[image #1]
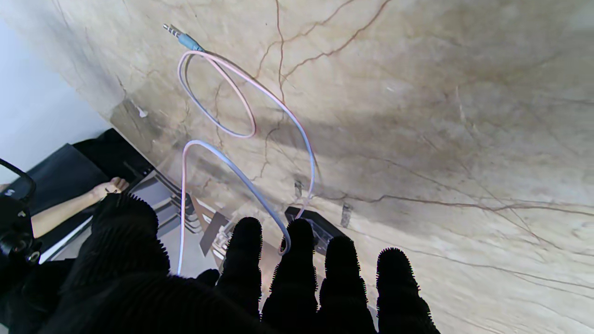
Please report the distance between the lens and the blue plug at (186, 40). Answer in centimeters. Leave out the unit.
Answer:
17.3
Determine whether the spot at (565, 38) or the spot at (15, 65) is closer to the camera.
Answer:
spot at (565, 38)
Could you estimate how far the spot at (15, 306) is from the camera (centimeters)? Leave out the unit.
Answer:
16.9
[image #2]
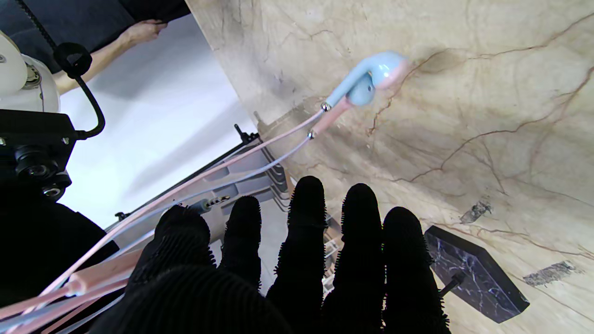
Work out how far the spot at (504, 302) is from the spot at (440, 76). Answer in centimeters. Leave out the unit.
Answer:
18.5
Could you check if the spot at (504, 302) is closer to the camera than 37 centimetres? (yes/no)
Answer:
yes
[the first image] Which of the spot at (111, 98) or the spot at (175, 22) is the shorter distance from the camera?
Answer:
spot at (175, 22)
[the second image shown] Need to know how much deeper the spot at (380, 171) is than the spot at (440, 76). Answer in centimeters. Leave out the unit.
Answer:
13.6
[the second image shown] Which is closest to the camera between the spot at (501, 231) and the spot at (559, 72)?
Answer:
spot at (559, 72)
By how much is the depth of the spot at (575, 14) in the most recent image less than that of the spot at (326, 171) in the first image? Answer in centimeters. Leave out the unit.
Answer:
11.4
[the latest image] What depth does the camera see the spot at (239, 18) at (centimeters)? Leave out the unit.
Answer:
38.1
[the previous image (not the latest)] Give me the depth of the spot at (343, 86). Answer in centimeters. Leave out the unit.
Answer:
12.7
